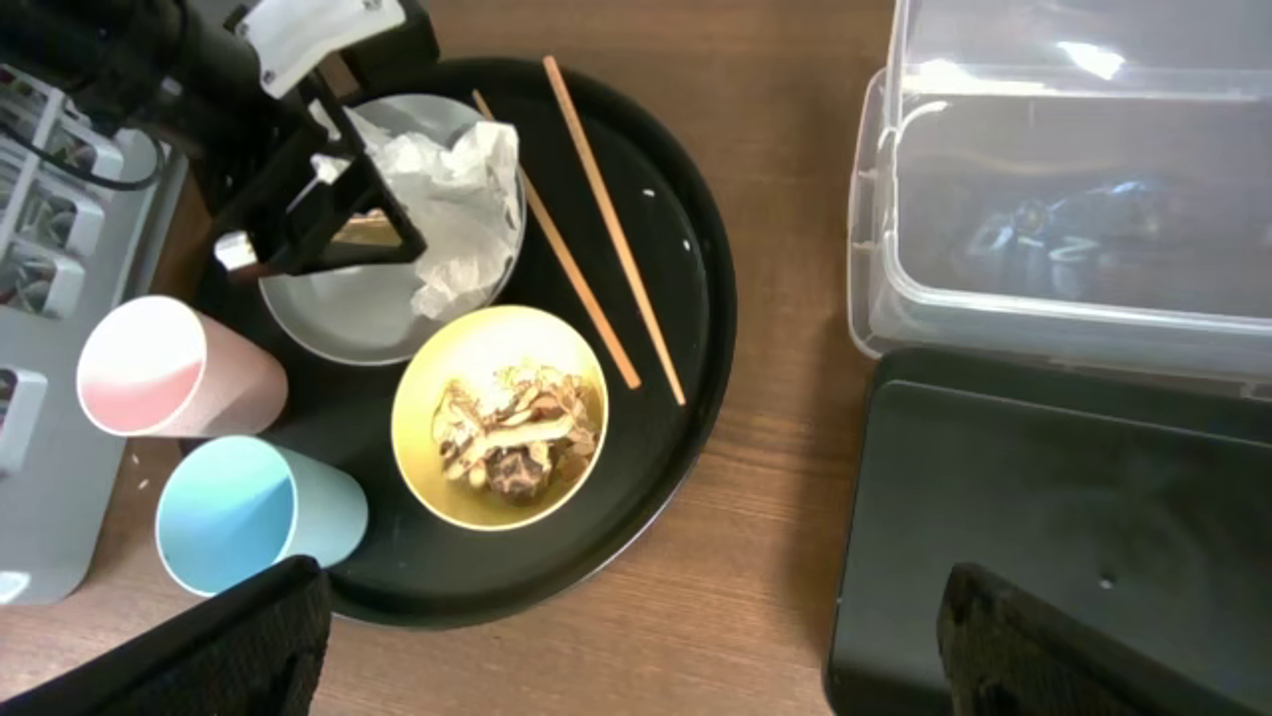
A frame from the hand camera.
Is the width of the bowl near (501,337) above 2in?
yes
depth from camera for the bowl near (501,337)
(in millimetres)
about 369mm
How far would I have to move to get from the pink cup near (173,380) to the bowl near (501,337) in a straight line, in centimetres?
about 19.5cm
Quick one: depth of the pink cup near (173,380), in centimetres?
about 37.4cm
